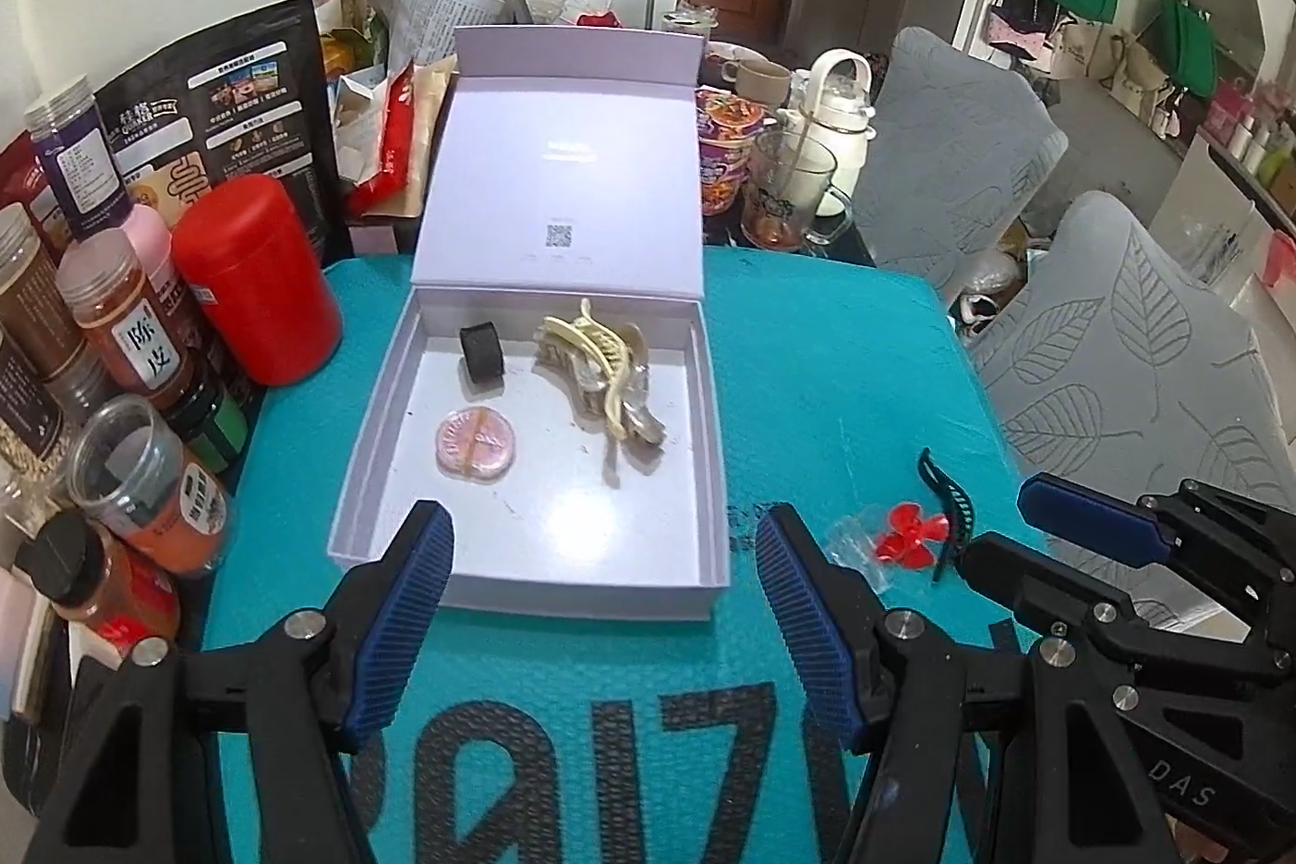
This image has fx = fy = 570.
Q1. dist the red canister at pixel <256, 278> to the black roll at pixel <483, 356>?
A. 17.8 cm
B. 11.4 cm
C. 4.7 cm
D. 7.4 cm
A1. A

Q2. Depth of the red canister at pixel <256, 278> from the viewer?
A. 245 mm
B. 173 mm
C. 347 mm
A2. C

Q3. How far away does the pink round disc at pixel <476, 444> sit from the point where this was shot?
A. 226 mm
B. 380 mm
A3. B

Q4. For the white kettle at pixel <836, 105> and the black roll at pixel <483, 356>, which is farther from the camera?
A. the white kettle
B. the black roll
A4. A

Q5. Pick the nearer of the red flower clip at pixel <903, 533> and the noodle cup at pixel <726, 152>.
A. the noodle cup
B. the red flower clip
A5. B

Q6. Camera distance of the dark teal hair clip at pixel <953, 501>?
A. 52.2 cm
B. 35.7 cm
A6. B

